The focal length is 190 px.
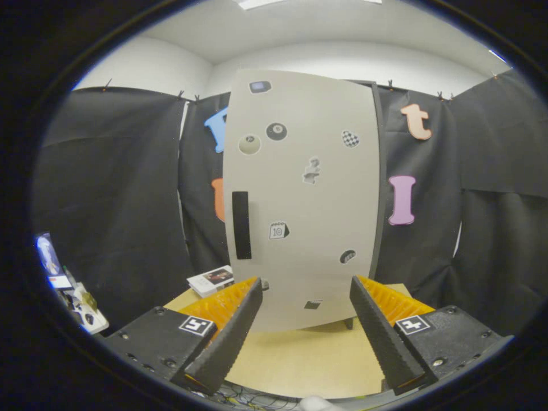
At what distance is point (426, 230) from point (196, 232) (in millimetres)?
1412

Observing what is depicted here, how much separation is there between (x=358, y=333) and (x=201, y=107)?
169.8cm

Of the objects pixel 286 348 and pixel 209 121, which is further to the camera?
pixel 209 121

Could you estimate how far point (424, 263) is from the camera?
2.709 feet

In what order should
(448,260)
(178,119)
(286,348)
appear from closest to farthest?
1. (286,348)
2. (448,260)
3. (178,119)

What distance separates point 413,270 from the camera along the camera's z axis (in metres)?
0.86

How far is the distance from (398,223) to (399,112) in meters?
0.78

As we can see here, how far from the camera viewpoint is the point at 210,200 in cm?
109.2

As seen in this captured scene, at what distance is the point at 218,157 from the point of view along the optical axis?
1.07m

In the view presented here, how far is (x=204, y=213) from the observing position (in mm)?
1089

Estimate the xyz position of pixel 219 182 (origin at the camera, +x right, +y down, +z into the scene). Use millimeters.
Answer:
(-326, -157, 1075)

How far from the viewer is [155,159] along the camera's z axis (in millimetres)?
959

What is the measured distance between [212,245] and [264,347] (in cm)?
75.9

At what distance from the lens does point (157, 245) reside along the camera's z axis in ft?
3.16

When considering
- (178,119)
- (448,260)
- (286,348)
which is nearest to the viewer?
(286,348)

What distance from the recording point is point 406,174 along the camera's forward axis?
82.8 cm

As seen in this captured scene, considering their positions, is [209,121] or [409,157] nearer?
[409,157]

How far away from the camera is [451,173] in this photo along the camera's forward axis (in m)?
0.71

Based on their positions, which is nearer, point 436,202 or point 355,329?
point 355,329

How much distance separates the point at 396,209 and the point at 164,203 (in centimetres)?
135.7

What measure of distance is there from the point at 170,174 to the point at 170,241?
0.47 metres

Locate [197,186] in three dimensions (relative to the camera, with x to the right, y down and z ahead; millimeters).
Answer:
(-474, -137, 1088)

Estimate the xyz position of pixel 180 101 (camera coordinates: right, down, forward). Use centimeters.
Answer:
(-71.3, -85.2, 102.4)
